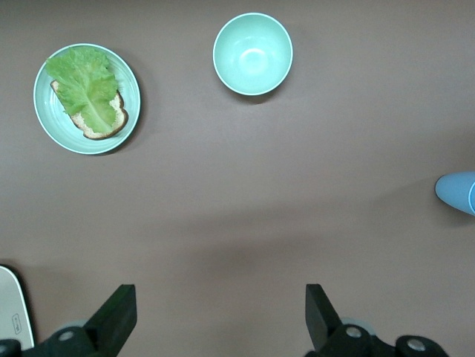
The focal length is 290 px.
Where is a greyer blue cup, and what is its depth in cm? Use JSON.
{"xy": [454, 187], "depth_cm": 49.6}
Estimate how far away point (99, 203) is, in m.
0.579
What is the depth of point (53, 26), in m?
0.543
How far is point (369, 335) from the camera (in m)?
0.104
